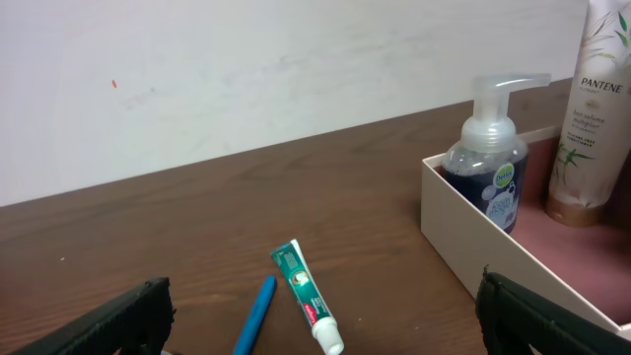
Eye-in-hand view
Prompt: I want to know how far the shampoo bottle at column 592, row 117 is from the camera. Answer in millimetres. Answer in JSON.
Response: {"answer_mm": 273}

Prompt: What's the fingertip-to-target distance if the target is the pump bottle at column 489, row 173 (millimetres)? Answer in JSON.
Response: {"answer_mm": 229}

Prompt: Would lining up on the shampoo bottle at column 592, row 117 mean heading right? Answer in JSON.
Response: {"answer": true}

